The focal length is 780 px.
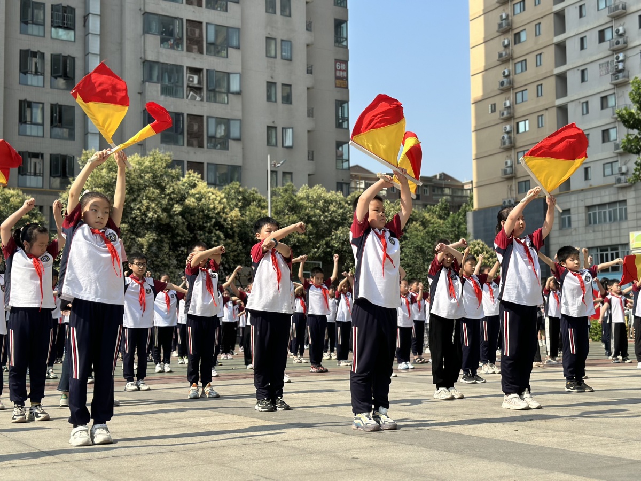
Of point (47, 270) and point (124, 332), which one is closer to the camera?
point (47, 270)

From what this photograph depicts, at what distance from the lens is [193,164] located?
50.0 meters

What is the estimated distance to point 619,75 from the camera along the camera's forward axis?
48938mm

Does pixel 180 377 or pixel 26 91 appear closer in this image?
pixel 180 377

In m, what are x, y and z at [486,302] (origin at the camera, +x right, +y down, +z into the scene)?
(3.09, 1.14, 14.50)

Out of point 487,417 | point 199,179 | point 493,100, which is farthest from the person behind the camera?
point 493,100

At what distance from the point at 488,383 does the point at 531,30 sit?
4902 cm

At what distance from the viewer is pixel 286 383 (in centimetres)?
1256

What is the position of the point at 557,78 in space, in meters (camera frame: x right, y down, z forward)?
(16.53, -11.25, 54.44)

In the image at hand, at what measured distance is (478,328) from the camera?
43.2ft

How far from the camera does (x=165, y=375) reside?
1530 centimetres

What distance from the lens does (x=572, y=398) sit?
30.9 ft

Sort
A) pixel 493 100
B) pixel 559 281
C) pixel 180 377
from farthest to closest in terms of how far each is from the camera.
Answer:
pixel 493 100
pixel 180 377
pixel 559 281

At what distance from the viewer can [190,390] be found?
10.3 m

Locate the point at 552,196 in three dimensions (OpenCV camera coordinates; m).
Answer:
(2.54, -0.48, 8.57)

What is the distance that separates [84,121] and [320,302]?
3421cm

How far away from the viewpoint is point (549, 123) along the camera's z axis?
2153 inches

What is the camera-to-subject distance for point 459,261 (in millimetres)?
10133

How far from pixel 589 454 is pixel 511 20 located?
5657cm

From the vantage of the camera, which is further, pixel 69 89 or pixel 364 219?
pixel 69 89

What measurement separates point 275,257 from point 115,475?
4.15 m

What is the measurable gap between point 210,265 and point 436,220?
166ft

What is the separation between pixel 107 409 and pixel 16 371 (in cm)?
247
